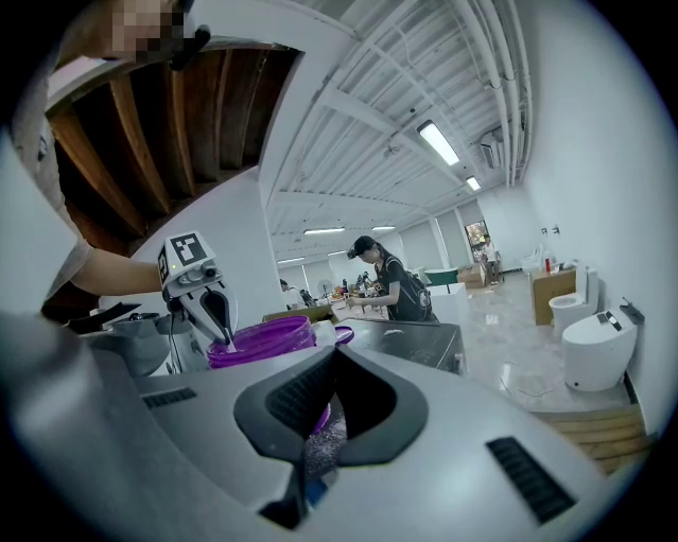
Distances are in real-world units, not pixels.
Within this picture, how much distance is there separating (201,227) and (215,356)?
158.1cm

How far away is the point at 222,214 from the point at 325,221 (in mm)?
2810

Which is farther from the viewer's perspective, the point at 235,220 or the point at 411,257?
the point at 411,257

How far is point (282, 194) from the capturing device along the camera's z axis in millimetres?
2383

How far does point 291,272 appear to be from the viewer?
432.8 cm

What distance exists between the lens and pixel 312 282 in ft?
14.692

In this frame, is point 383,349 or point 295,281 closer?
point 383,349

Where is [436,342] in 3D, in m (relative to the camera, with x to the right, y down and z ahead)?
(0.241, 0.177, 0.343)

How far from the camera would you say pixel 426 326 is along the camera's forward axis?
45.2 cm

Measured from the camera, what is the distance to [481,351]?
1.479m

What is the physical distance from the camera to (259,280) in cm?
147.3

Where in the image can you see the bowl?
[260, 341]

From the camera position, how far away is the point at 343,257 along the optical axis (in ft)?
15.728

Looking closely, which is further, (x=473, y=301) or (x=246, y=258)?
(x=473, y=301)

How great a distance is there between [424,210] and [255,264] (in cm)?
449.4

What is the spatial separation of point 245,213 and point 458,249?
16.805ft

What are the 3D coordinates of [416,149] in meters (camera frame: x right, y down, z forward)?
(1.007, -1.587, 1.658)

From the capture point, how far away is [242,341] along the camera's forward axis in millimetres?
260
